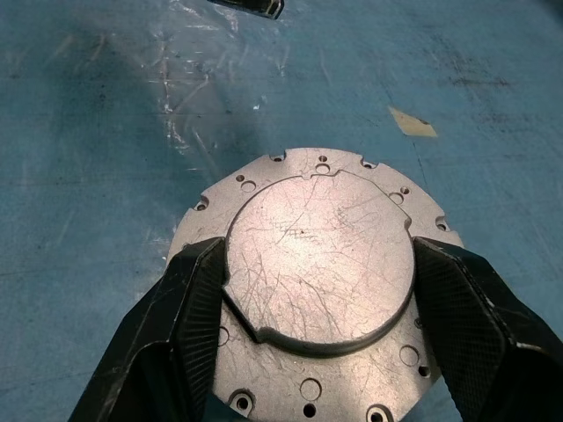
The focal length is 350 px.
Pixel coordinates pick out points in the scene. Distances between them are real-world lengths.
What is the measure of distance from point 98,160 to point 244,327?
0.12m

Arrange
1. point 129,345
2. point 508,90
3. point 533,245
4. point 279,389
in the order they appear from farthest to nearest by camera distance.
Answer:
1. point 508,90
2. point 533,245
3. point 279,389
4. point 129,345

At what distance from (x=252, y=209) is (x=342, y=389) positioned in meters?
0.05

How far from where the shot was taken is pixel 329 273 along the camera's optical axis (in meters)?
0.09

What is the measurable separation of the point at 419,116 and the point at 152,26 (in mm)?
192

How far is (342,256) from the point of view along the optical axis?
0.318 feet

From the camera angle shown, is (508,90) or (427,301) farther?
(508,90)

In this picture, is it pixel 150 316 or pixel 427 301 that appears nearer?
pixel 150 316

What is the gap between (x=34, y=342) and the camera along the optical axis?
11.4 cm

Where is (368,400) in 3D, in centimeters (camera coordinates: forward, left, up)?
(8.1, -2.1, -4.4)

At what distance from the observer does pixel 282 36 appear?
261 mm

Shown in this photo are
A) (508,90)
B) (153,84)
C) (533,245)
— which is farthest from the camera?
(508,90)

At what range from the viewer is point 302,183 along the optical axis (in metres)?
0.11

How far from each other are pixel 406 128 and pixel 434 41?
0.14 m

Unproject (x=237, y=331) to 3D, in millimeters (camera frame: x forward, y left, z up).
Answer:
(89, 10, -31)

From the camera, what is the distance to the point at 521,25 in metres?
0.36

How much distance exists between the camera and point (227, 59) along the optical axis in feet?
0.75

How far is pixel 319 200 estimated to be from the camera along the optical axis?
0.358 feet

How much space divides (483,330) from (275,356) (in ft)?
0.15

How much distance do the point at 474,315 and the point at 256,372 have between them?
5.0 centimetres

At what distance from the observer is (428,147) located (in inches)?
8.39

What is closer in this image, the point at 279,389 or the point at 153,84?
the point at 279,389

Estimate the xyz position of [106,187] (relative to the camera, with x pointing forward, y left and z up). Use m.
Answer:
(0.155, 0.077, 0.011)
